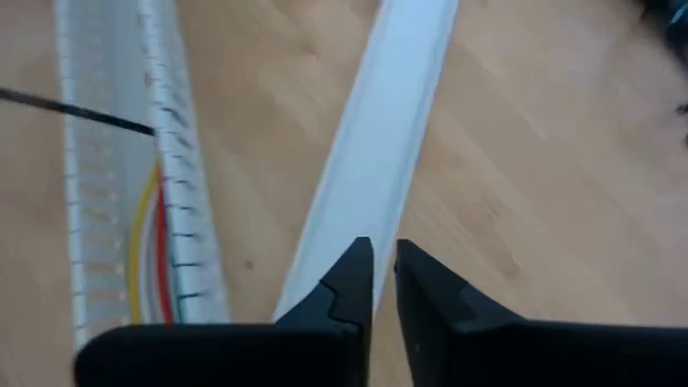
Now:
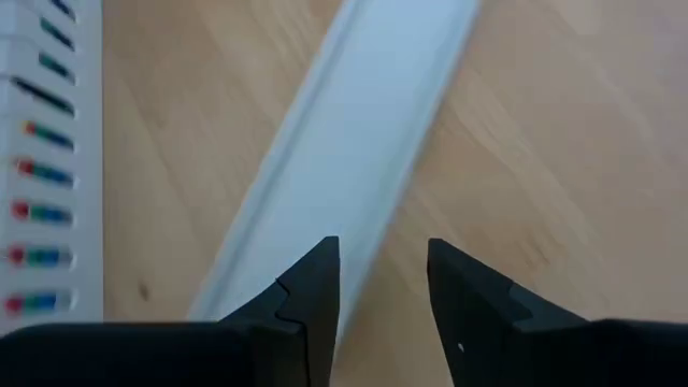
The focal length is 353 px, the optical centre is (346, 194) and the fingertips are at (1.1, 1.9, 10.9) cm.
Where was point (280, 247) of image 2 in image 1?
[336, 233]
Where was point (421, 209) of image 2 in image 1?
[424, 193]
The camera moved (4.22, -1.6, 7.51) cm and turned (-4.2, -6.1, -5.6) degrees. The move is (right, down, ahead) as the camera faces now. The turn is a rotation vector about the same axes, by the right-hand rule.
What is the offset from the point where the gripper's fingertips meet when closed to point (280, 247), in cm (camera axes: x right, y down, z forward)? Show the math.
Same point in image 1: (336, 233)
Lens distortion: small
Without the rotation = (336, 233) rotated by (4.2, 6.1, 5.6) degrees = (371, 208)
Parallax in x = 371 - 280 = 91 px
Pixels from centre = 371 - 346 = 25 px
Depth = (focal length · move right - pixels from centre · move ahead) / parallax = (353 · 4.22 - 25 · 7.51) / 91 = (1489.66 - 187.75) / 91 = 1301.91 / 91 = 14.3 cm
Right of the camera = (x - centre x) · depth / focal length = (280 - 346) · 14.3 / 353 = -2.7 cm
Down from the camera = (y - centre y) · depth / focal length = (247 - 194) · 14.3 / 353 = 2.1 cm
Offset = (right, down, depth) - fingertips = (-2.7, 2.1, 14.3) - (1.1, 1.9, 10.9) = (-3.8, 0.2, 3.4) cm
Would closing now pinch that exact spot? no
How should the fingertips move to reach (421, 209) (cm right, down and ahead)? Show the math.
Same point in image 1: (424, 193)
Lens distortion: small
Without the rotation = (424, 193) rotated by (4.2, 6.1, 5.6) degrees = (466, 176)
Parallax in x = 466 - 421 = 45 px
Pixels from centre = 466 - 346 = 120 px
Depth = (focal length · move right - pixels from centre · move ahead) / parallax = (353 · 4.22 - 120 · 7.51) / 45 = (1489.66 - 901.2) / 45 = 588.46 / 45 = 13.1 cm
Right of the camera = (x - centre x) · depth / focal length = (421 - 346) · 13.1 / 353 = 2.8 cm
Down from the camera = (y - centre y) · depth / focal length = (209 - 194) · 13.1 / 353 = 0.6 cm
Offset = (right, down, depth) - fingertips = (2.8, 0.6, 13.1) - (1.1, 1.9, 10.9) = (1.7, -1.3, 2.2) cm
Would closing now pinch that exact spot? no
